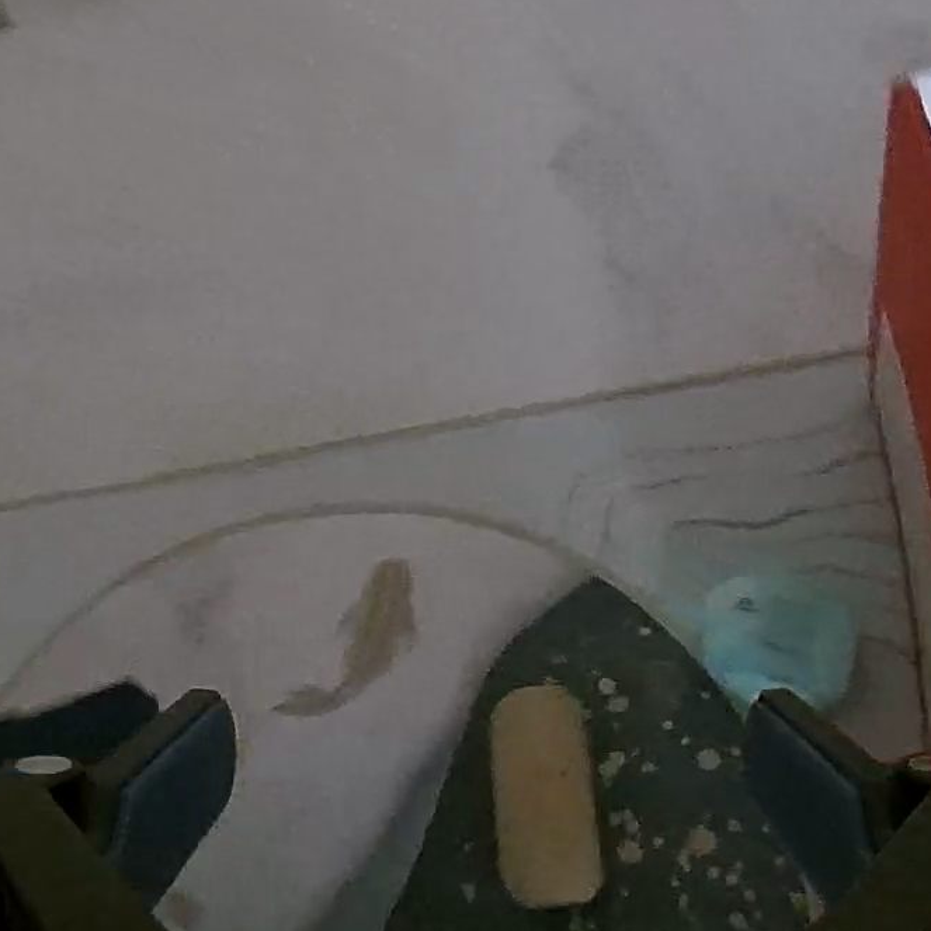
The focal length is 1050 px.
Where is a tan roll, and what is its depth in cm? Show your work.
Position in the image: (544, 780)
Edges: (494, 800), (594, 792)
Size in pixels = √((594 − 494)² + (800 − 792)²) = 100 px
Real size ≈ 2.3 cm
Depth = focal length × real size ÷ size in pixels = 1050 × 2.3 ÷ 100 = 24.1 cm
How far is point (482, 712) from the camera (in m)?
0.255
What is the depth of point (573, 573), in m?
0.269
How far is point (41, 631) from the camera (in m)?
0.296
